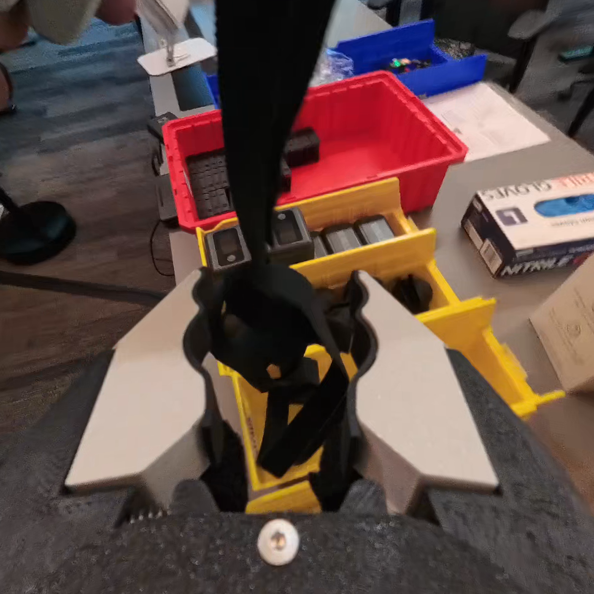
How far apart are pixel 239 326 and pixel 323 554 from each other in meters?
0.102

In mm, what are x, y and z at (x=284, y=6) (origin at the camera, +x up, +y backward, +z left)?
(72, -87, 3)

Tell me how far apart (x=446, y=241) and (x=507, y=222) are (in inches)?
3.42

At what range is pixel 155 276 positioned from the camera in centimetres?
153.0

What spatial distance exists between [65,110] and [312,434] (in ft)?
10.388

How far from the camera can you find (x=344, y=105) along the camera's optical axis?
65.6cm

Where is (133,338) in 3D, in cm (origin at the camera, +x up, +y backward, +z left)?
(-1.2, -9.3, 4.6)

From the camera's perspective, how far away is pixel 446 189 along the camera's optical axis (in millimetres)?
611

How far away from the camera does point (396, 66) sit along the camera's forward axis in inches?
31.88

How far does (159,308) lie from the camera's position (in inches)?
4.15

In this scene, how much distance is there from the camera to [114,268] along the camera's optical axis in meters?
1.566

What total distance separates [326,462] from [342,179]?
533mm

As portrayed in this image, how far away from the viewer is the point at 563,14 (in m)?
2.815

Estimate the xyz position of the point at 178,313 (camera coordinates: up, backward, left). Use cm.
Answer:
(-0.6, -10.4, 3.7)

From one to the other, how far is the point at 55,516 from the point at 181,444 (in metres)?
0.022

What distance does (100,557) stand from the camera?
0.150 feet

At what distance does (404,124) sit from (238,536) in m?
0.682

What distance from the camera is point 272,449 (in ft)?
0.565
